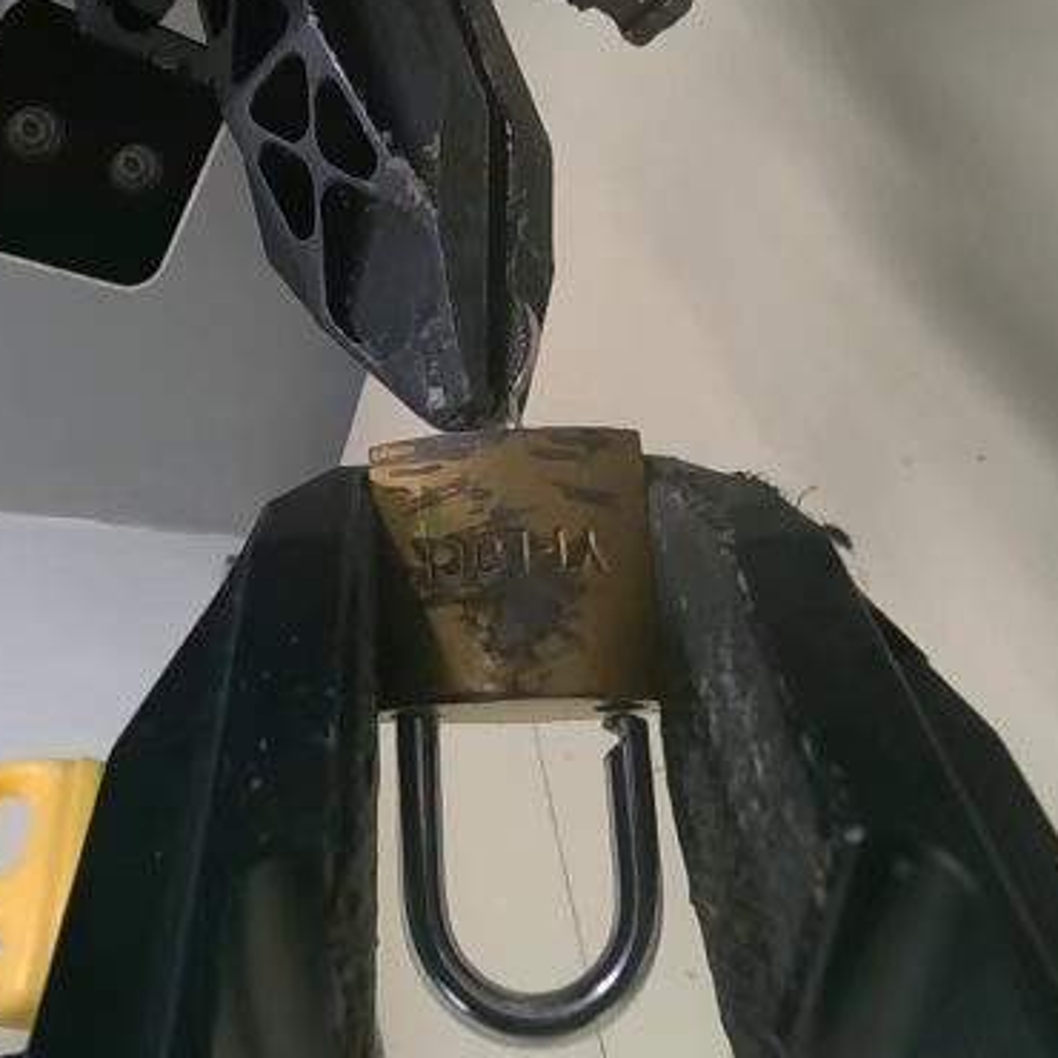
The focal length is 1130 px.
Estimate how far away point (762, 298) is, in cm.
26.8
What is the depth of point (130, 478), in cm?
83.1
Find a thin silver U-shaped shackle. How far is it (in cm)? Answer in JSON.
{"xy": [513, 1016], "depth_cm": 9.3}
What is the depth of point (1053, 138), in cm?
18.4
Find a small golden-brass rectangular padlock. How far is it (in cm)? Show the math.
Position in the image: (518, 524)
Opposite edges: (406, 580), (649, 568)
Apparent size = √((649 - 406)² + (580 - 568)²) = 243 px
Actual size ≈ 2.0 cm
Distance = focal length × actual size / apparent size = 1130 × 2.0 / 243 = 9.3 cm
